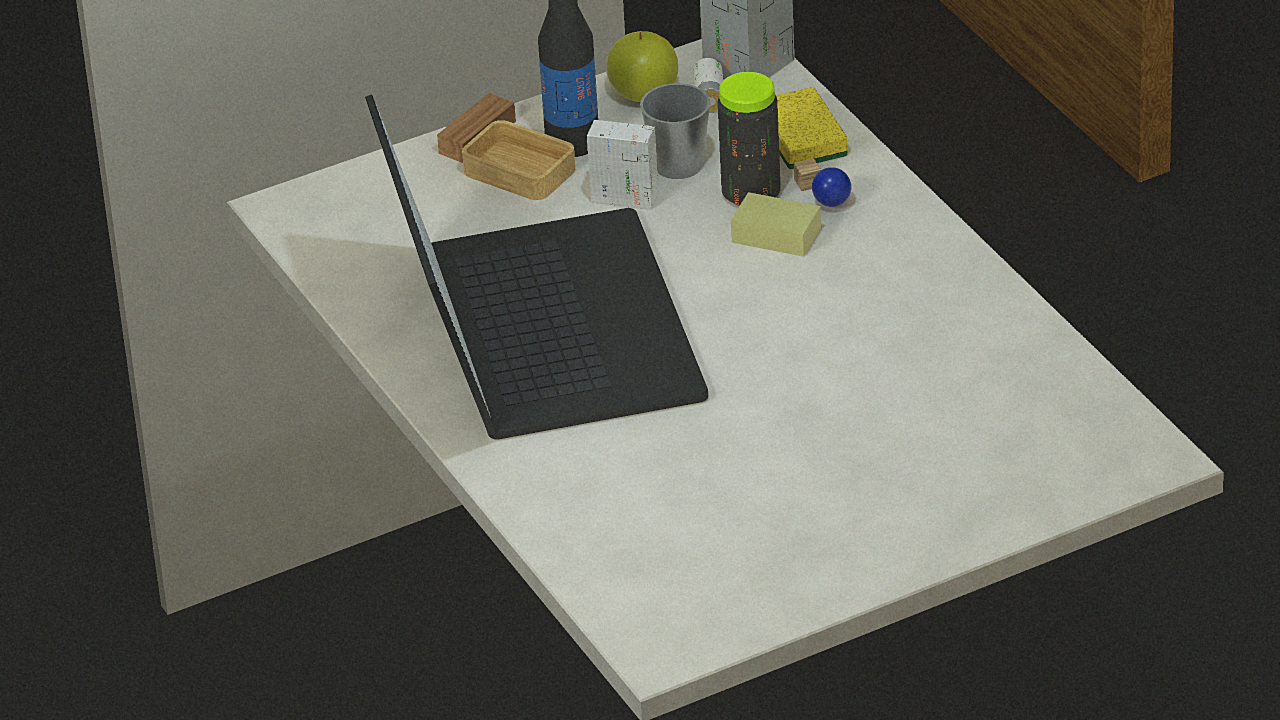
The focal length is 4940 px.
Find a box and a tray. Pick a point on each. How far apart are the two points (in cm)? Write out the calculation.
Box: pixel (622, 164), depth ≈ 531.0 cm
Tray: pixel (518, 160), depth ≈ 541.8 cm
Gap in the image plane ≈ 11.5 cm
Depth gap = 541.8 - 531.0 = 10.8 cm
Total distance = sqrt(gap in the image plane^2 + depth gap^2) = sqrt(11.5^2 + 10.8^2) = 15.8 cm
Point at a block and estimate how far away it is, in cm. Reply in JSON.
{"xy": [473, 124], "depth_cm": 543.6}
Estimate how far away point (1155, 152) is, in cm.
676.9
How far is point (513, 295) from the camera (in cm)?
520.7
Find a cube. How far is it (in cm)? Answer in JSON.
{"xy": [805, 173], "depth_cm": 533.9}
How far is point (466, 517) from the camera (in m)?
6.289
